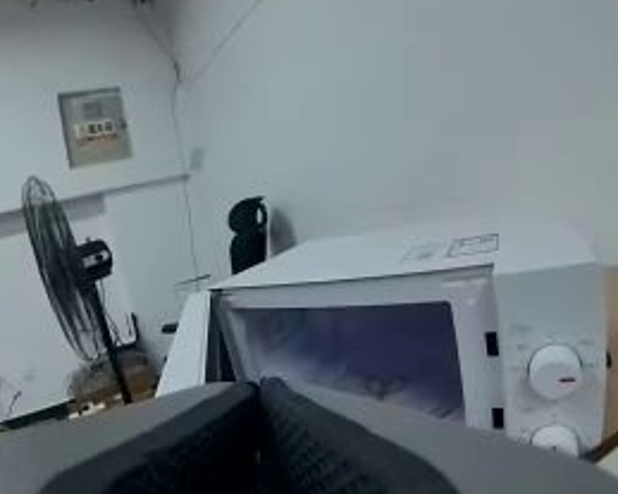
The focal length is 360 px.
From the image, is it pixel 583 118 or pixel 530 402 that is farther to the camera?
pixel 583 118

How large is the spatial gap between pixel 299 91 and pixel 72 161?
5.783 ft

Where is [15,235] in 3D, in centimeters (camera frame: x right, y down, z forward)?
(-206.0, -3.5, 208.4)

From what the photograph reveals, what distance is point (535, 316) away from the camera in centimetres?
27.9

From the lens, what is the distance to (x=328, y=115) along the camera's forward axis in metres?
1.56

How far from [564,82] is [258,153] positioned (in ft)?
5.11

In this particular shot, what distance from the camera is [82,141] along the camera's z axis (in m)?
2.26

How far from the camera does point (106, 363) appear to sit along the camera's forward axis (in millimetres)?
2409

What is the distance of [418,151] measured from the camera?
4.201 feet

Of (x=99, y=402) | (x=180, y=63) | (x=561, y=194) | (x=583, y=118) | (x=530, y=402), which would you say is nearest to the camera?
(x=530, y=402)

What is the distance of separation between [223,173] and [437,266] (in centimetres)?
224.1

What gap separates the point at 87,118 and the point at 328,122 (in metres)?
1.90

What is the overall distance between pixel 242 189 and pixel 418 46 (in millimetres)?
1441

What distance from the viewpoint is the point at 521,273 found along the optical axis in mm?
277

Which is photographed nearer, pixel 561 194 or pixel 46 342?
pixel 561 194

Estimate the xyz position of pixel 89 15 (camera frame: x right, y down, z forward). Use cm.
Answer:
(-171.7, -182.9, 220.8)

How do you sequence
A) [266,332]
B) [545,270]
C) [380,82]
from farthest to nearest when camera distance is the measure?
[380,82]
[266,332]
[545,270]

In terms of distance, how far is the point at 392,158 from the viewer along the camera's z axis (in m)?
1.37

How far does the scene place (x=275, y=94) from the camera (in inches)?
70.21

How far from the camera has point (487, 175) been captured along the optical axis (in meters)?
1.11

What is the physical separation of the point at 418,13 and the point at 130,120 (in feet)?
7.34

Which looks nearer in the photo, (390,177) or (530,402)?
(530,402)

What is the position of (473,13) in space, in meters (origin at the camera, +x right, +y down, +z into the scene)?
(0.533, -0.704, 0.961)
